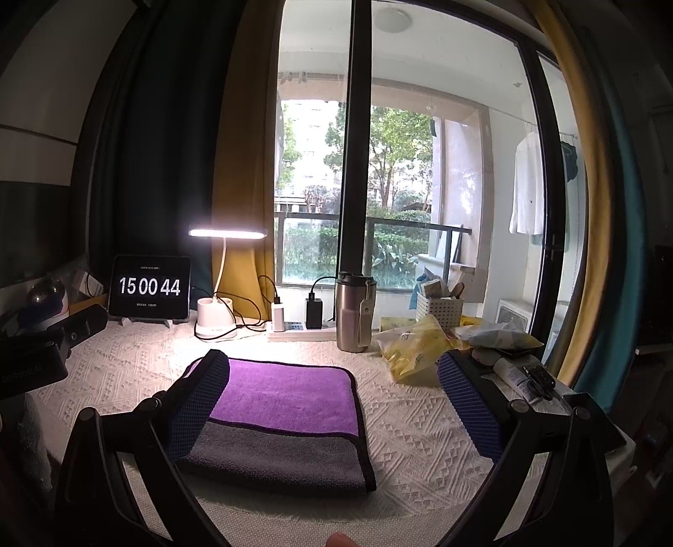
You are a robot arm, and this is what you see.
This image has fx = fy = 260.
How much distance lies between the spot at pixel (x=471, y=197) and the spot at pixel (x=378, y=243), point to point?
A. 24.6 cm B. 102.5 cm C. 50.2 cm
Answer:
B.
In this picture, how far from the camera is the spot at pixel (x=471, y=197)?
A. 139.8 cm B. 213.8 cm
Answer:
B.
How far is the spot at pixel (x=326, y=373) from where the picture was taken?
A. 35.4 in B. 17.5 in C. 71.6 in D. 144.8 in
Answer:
B.
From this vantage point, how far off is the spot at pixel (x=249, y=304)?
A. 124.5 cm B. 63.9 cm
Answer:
B.
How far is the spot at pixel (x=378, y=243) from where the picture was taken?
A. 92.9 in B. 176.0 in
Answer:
A.
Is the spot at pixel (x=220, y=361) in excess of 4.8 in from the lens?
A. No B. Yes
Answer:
A.
